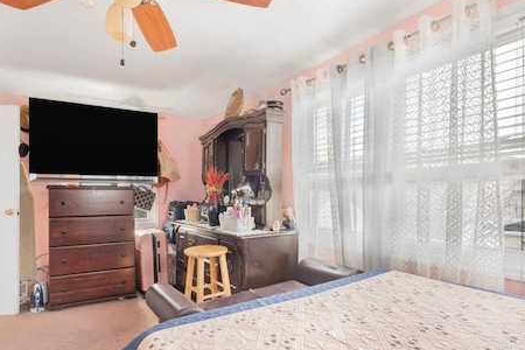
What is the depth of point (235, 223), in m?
2.51
